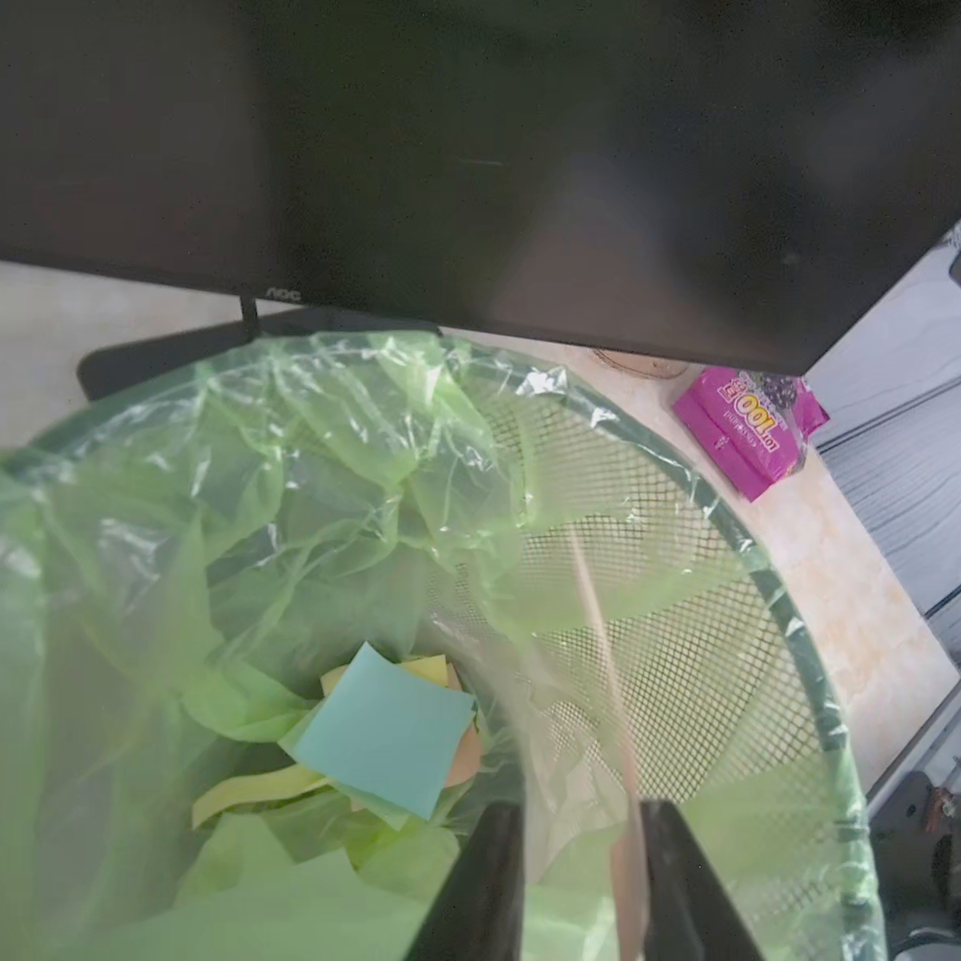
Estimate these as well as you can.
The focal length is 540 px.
the lined bin at [761, 565] left-right relation to gripper: right
the monitor at [359, 166] side relative to gripper (left/right): left
the monitor at [359, 166] vertical offset from gripper line, tool frame: up by 10.1 centimeters
forward gap from the jaw tips along the approach axis to the monitor at [359, 166]: 16.3 centimeters
tool tip to the lined bin at [761, 565] along axis: 9.0 centimeters
